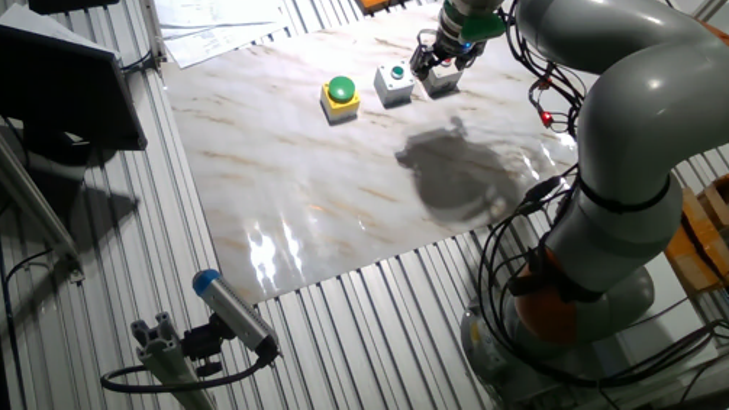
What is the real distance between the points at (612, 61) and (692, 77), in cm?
14.2
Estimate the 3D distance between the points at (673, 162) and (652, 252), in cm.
17.4
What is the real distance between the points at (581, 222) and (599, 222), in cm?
3.3
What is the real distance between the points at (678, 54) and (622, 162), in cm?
13.5
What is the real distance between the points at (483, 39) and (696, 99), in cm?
59.6
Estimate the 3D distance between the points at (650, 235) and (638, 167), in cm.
14.3
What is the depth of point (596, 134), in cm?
74.2
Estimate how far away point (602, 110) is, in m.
0.730
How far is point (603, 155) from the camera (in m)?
0.748
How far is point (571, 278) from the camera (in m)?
0.914
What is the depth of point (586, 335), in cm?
95.7
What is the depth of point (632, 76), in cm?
72.0
